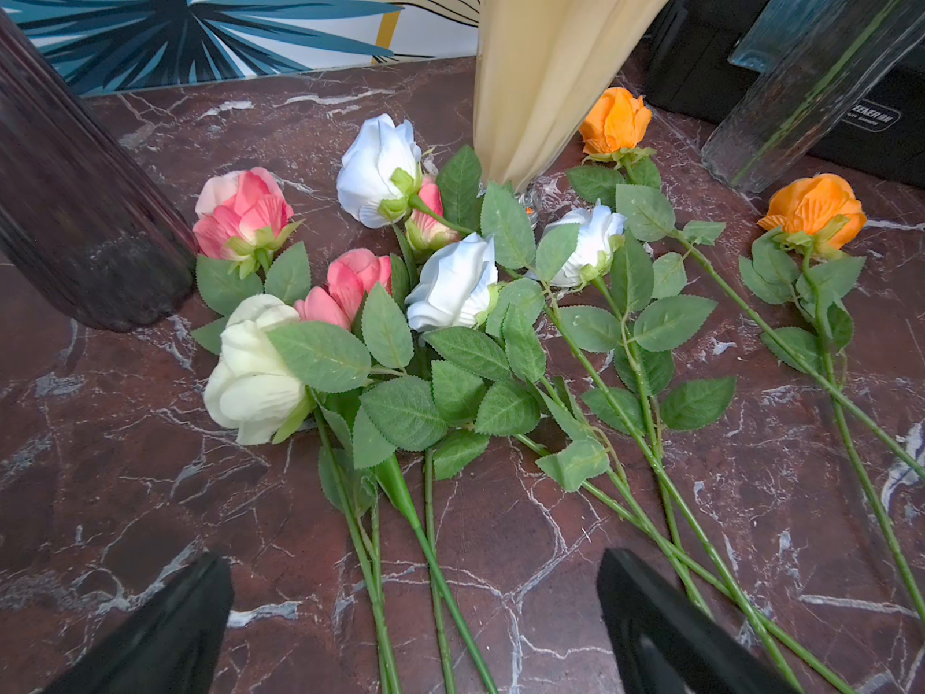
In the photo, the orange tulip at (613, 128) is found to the right of the gripper.
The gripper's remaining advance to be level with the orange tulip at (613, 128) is 37.1 cm.
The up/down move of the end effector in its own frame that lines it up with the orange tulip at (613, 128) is 9.3 cm up.
